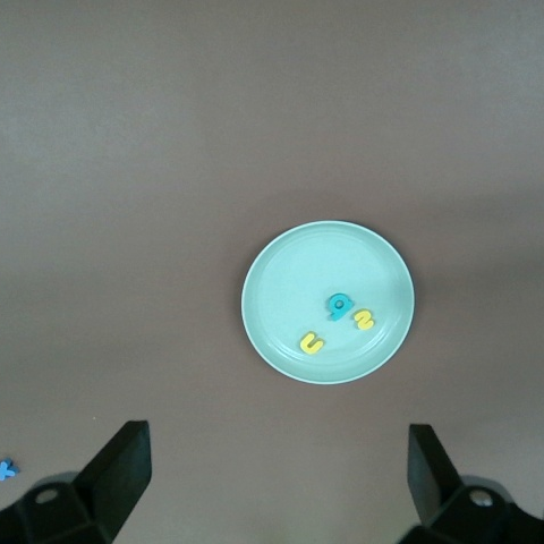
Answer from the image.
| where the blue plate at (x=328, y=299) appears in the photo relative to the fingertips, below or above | above |
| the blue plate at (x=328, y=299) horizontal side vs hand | right |
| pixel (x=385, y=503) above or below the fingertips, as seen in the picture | below |
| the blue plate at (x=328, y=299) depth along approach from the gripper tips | 36.0 cm |
